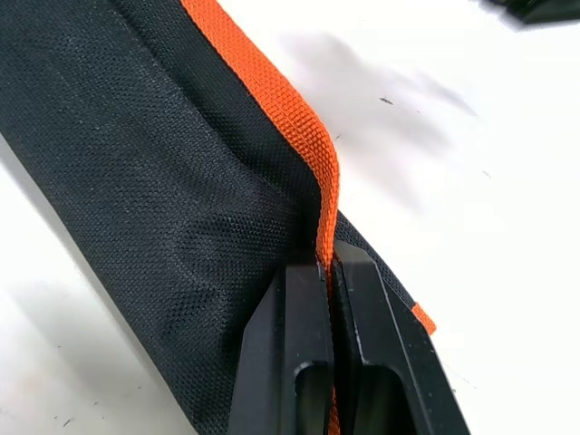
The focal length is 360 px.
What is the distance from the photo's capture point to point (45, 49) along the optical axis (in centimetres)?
9.9

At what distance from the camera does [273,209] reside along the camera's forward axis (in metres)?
0.099

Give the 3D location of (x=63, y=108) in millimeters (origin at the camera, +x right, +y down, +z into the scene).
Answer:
(-61, -29, 95)

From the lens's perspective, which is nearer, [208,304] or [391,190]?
[208,304]

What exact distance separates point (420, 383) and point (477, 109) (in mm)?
166

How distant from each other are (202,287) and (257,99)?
0.055 meters

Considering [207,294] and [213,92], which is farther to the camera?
[213,92]

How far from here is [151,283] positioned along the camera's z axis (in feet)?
0.273

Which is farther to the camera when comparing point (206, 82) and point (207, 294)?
point (206, 82)

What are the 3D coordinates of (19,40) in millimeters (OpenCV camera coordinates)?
(-76, -50, 100)

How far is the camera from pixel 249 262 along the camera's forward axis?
9.0 centimetres

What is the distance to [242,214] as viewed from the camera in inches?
3.70

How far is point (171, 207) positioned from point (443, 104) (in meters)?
0.143

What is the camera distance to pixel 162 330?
3.22 inches

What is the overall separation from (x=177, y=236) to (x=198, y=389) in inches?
1.35

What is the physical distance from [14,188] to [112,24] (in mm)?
56

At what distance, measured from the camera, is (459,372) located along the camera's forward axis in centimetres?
10.2

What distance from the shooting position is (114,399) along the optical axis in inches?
3.40

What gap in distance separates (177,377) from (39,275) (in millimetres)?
49

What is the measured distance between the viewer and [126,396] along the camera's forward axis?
0.286 ft

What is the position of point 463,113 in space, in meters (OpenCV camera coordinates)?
(0.085, -0.050, 0.173)
